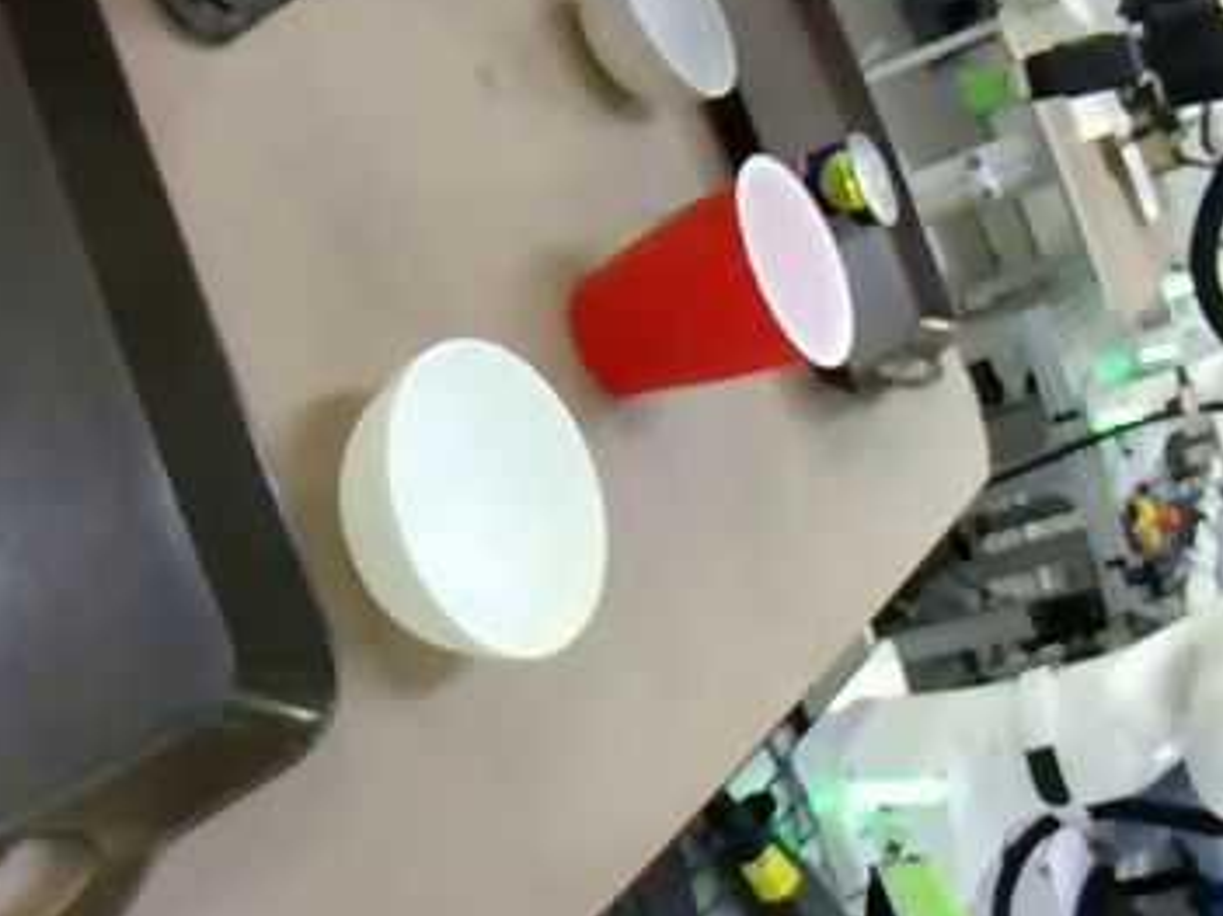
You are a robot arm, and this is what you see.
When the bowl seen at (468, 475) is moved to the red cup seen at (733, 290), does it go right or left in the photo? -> right
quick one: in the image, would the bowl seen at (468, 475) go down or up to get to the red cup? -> up
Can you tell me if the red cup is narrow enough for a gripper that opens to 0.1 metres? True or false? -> true
